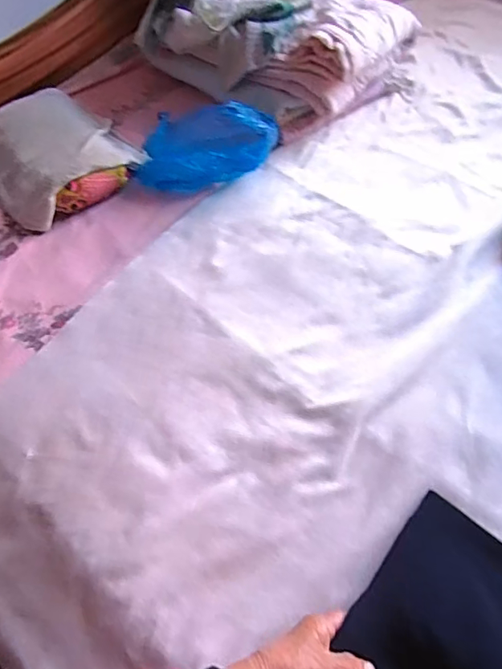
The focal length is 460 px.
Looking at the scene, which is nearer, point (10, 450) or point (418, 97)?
point (10, 450)

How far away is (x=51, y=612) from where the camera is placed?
19.99 inches

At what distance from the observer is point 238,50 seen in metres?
0.900

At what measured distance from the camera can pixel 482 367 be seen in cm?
64.1

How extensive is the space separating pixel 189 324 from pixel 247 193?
30.1 centimetres

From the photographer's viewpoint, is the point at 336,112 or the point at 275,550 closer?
the point at 275,550

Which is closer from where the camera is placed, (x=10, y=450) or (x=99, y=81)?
(x=10, y=450)

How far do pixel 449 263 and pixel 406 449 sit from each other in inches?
12.87

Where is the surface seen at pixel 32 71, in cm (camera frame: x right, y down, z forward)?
(-50.9, -61.3, 102.9)

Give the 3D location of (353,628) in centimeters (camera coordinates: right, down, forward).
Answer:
(9.8, 28.0, 45.3)

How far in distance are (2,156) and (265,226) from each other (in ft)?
1.800

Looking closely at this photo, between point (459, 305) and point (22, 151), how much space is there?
83.0cm

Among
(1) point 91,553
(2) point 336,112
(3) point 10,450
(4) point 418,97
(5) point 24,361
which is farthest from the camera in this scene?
(4) point 418,97

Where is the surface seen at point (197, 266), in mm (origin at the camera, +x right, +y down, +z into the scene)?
(-88, -111, 741)

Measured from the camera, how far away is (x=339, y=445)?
0.580 metres

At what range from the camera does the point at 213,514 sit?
1.798 feet

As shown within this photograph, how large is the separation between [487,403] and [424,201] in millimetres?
399

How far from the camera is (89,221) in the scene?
2.700 feet

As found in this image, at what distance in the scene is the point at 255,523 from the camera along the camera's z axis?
544mm

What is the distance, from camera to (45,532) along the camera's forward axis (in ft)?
1.763

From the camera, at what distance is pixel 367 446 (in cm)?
58.7

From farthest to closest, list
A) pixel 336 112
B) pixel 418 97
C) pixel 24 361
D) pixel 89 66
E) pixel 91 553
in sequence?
pixel 89 66 → pixel 418 97 → pixel 336 112 → pixel 24 361 → pixel 91 553

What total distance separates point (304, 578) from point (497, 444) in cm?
28.7
